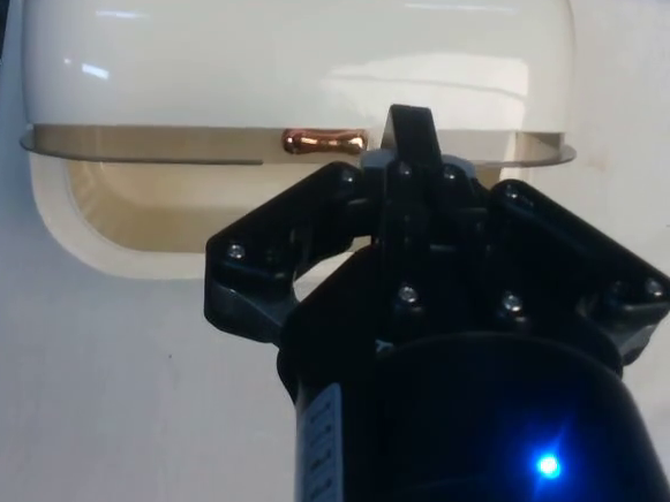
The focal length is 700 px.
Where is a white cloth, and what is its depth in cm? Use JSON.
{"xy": [619, 129], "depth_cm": 65.3}
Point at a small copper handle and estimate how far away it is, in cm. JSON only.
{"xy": [299, 142], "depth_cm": 35.4}
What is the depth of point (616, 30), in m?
0.628
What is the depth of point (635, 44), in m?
0.633
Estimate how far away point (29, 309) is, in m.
0.644
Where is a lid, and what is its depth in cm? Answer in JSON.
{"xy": [212, 60], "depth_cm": 35.3}
